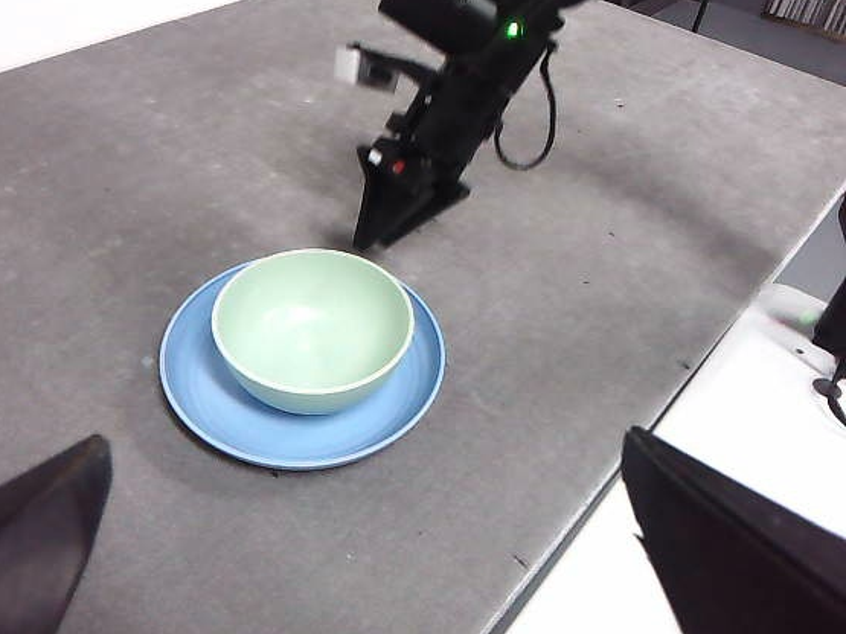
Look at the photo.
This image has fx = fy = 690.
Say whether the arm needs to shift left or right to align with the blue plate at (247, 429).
Left.
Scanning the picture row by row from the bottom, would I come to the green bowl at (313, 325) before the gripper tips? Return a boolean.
False.
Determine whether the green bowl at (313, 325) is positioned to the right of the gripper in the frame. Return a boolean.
False
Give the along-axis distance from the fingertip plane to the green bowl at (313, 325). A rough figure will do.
15 inches.
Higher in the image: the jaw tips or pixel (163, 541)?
The jaw tips.
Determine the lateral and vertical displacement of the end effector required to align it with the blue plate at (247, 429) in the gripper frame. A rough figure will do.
3 inches left, 7 inches down.
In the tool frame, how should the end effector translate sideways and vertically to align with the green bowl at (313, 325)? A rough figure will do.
2 inches left, 6 inches down.
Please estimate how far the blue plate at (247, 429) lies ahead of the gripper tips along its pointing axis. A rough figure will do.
11 inches.
